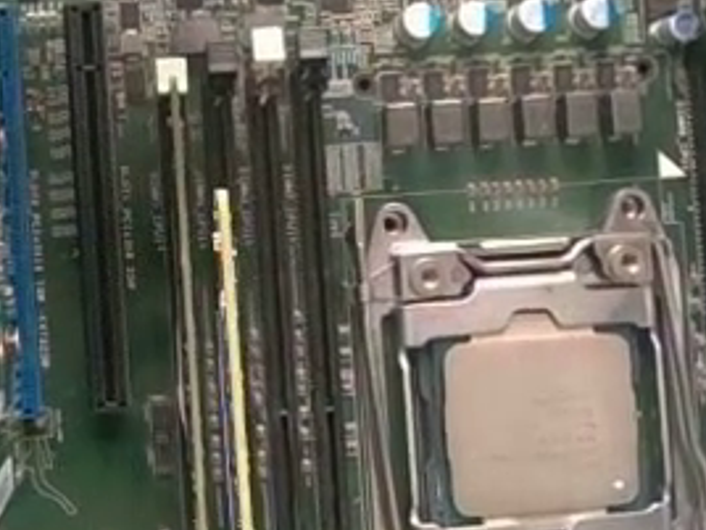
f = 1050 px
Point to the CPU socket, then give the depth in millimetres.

(541, 423), 245 millimeters

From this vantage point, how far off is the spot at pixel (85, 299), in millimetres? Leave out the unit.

222

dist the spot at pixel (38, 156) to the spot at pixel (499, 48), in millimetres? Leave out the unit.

109

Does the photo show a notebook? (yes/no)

No

